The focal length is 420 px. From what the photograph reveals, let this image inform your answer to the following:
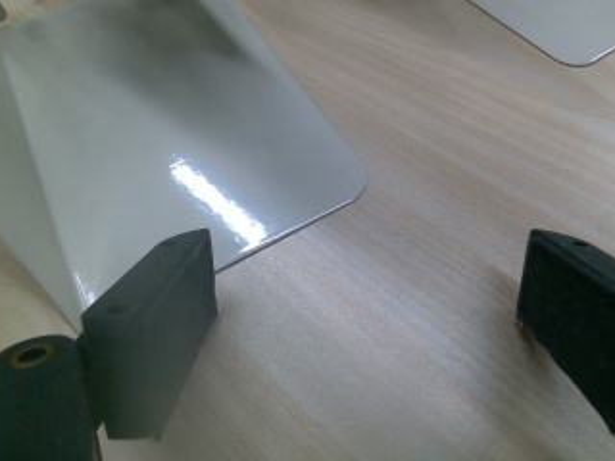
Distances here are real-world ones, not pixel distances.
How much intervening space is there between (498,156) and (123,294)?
4.32 inches

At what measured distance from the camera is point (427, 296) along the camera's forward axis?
4.10 inches

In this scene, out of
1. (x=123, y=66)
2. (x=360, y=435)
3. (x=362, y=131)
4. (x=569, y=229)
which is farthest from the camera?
(x=123, y=66)

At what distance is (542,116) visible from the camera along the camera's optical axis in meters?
0.131

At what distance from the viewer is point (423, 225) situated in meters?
0.114

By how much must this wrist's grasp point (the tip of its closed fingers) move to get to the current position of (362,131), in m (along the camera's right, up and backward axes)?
(0.003, 0.038, -0.020)

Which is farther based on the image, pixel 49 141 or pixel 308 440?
pixel 49 141

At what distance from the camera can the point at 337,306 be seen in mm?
104

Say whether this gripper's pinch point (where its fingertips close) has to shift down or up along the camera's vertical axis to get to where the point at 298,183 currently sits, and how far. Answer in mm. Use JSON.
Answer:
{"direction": "up", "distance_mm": 20}

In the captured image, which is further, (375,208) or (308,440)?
(375,208)

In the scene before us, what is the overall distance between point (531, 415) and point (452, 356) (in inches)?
0.80

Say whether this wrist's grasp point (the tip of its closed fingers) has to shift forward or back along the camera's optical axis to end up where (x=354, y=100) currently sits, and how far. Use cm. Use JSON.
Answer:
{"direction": "forward", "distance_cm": 2.7}

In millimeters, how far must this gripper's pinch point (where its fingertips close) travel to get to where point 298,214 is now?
21

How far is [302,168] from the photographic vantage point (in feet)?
0.413

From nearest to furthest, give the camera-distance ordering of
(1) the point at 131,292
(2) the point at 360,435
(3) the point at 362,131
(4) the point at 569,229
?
(1) the point at 131,292 → (2) the point at 360,435 → (4) the point at 569,229 → (3) the point at 362,131

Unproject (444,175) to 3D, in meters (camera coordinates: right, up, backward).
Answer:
(0.041, 0.016, -0.122)

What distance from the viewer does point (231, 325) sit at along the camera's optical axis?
10.4 cm

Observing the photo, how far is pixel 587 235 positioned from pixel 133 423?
0.116 metres

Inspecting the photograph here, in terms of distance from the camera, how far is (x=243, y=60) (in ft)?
0.495

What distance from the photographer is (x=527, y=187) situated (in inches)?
4.66

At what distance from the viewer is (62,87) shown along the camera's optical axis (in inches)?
5.84

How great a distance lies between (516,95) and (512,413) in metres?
0.101

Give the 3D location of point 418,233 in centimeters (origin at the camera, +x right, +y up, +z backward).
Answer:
(3.0, -0.1, -11.3)

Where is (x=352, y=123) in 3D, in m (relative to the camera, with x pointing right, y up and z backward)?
(0.015, 0.034, -0.134)

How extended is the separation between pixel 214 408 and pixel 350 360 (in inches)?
1.28

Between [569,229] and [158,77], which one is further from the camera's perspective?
[158,77]

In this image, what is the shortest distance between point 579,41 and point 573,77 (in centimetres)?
2.1
